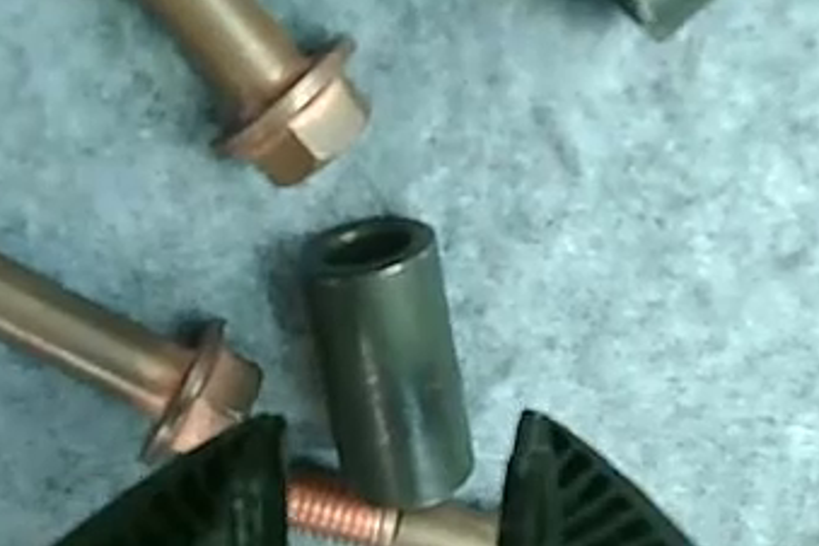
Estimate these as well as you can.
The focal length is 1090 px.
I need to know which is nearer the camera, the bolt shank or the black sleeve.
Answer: the black sleeve
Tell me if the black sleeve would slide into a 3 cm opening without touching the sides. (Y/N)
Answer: Y
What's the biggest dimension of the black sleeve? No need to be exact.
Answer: 4 cm
